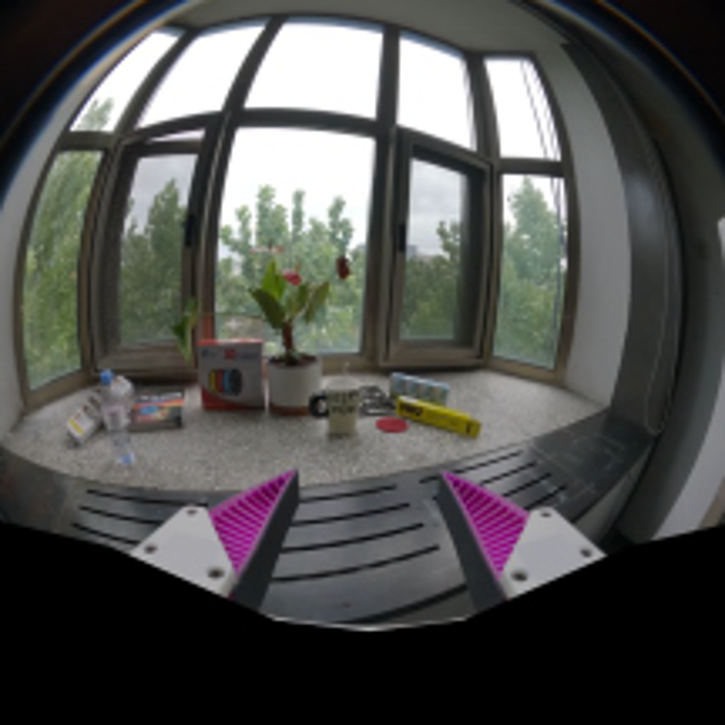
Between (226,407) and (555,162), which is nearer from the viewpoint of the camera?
(226,407)

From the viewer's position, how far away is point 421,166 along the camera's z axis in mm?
1122

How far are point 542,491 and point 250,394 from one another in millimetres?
827

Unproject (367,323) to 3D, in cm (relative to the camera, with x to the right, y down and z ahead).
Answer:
(2.2, -16.8, 126.8)

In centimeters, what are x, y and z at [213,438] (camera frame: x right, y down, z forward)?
(-38.5, 19.3, 66.9)

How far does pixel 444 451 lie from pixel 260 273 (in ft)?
3.04

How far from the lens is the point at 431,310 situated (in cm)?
134.5

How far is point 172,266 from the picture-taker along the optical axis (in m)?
0.93

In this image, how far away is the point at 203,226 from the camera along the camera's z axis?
2.847 feet

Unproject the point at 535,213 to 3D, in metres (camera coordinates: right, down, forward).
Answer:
(0.883, -0.773, 1.169)

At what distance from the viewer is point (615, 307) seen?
2.990ft

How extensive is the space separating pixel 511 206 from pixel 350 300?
1017 mm

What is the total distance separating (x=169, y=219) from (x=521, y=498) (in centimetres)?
142.6

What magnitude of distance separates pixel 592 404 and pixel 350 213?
4.418 feet

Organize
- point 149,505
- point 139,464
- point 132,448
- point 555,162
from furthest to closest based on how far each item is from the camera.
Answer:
point 555,162, point 132,448, point 139,464, point 149,505

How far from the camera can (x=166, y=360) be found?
3.136 feet

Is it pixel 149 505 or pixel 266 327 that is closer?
pixel 149 505

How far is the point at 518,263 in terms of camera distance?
1.31m

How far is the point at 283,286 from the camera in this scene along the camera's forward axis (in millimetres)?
851

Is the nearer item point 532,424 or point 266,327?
point 532,424

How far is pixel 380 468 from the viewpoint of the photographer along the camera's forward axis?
60.9 cm

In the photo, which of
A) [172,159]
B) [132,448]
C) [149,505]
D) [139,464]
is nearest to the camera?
[149,505]

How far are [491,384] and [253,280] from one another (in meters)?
1.10
